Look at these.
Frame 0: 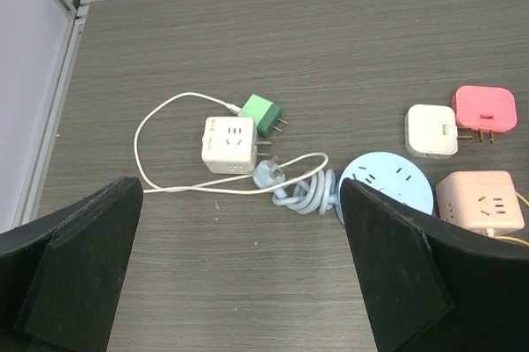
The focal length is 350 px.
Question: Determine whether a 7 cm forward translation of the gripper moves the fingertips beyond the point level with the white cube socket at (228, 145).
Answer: No.

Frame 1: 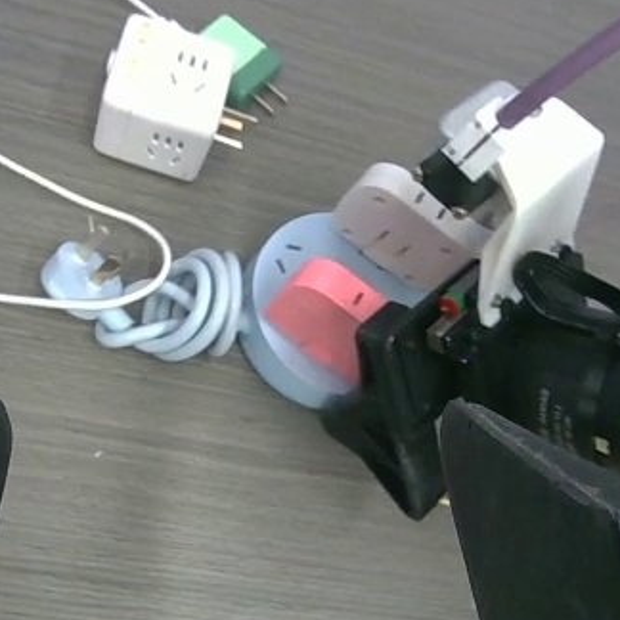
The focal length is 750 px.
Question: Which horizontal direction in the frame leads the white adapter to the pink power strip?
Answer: right

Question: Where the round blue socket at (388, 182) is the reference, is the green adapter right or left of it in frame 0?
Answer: left

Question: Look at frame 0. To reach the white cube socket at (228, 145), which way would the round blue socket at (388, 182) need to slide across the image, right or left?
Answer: left

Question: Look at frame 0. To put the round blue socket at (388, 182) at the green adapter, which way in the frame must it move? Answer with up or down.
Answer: up

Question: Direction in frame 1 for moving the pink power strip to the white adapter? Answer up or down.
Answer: up

